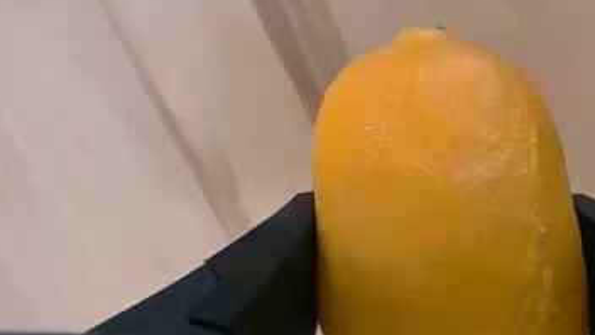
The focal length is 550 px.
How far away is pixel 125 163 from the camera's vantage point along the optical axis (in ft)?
0.68

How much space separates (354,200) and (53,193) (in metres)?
0.15

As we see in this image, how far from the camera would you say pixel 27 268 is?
211 mm

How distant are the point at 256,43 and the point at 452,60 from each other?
119 millimetres

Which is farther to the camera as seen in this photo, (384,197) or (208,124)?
(208,124)

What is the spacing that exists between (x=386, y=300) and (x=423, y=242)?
11 millimetres

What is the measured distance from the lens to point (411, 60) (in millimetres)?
96

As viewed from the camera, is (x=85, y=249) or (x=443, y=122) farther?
(x=85, y=249)

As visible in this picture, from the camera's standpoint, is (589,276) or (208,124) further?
(208,124)

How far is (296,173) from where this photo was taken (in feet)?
0.69

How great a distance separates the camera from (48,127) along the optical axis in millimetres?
205

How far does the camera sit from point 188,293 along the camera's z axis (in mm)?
70

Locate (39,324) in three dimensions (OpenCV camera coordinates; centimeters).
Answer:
(-8.9, 5.4, 21.4)

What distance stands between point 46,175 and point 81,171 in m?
0.01

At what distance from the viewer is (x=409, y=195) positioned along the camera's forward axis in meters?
0.09

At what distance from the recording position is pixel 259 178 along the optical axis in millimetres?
209

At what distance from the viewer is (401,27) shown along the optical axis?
0.662 ft

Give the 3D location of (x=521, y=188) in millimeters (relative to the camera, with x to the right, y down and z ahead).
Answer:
(36, 4, 84)

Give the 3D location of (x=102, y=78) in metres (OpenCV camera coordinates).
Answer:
(-0.066, -0.031, 0.203)

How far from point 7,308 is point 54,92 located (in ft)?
0.25

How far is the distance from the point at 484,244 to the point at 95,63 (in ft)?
0.53
